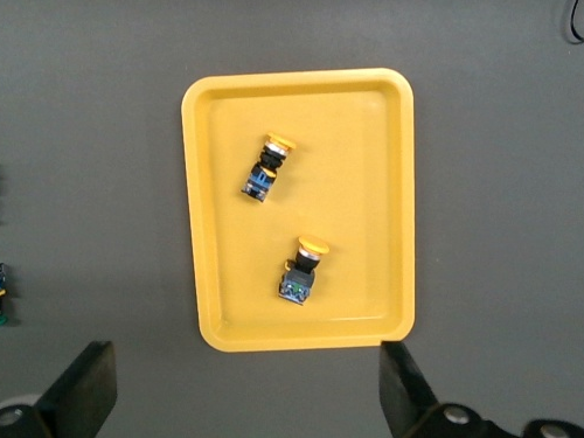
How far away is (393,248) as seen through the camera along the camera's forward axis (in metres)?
0.58

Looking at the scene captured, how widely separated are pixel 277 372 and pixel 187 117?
1.144 feet

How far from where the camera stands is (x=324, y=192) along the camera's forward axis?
56.0 centimetres

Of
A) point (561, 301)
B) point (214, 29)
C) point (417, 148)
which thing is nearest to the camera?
point (214, 29)

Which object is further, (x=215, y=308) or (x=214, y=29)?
(x=215, y=308)

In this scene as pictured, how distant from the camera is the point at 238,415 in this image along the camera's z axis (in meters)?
0.62

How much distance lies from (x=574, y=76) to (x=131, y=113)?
0.53m

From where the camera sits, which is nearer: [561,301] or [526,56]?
[526,56]

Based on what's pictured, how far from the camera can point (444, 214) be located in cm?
57.1

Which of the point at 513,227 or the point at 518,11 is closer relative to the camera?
the point at 518,11

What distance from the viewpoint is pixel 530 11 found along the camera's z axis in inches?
20.75

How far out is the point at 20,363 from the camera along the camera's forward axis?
596 millimetres

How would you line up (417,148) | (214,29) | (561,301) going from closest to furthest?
(214,29) → (417,148) → (561,301)

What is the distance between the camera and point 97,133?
0.54 metres

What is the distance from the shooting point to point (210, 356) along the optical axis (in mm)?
601

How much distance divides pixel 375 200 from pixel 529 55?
248mm

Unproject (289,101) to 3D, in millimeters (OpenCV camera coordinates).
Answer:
(-4, -142, 537)

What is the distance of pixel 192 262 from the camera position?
0.57m

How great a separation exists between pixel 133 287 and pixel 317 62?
36.5cm

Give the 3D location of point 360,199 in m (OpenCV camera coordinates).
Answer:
(0.084, -0.025, 0.563)

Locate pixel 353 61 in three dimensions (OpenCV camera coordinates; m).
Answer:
(0.072, -0.188, 0.532)

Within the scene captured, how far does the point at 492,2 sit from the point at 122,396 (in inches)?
26.84
